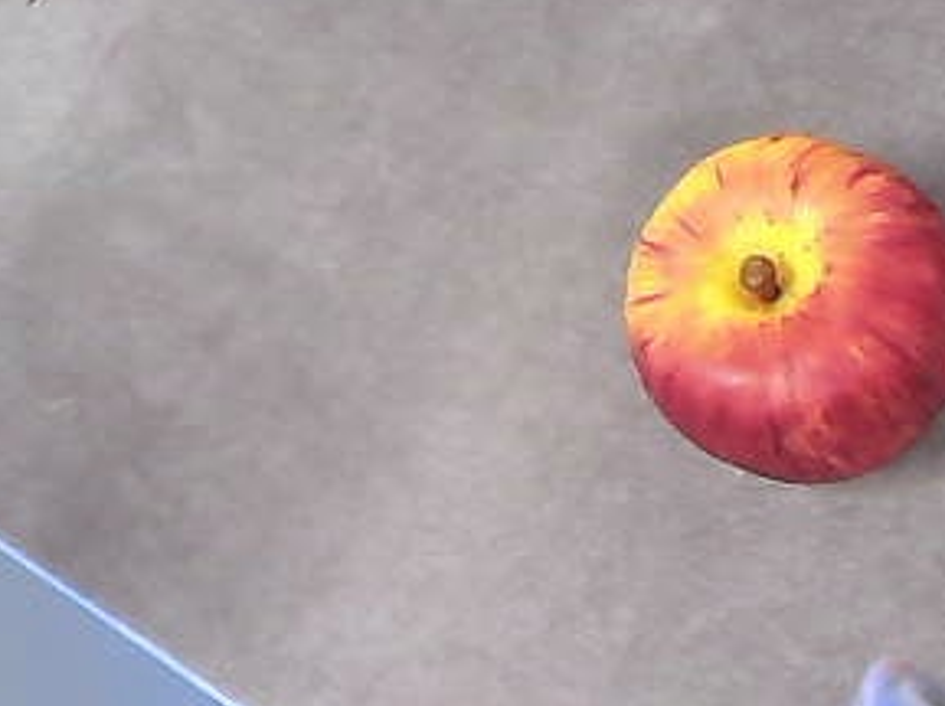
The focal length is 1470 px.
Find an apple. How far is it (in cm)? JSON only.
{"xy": [799, 312], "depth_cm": 29.4}
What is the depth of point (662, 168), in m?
0.382
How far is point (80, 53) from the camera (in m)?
0.473
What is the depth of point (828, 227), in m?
0.293
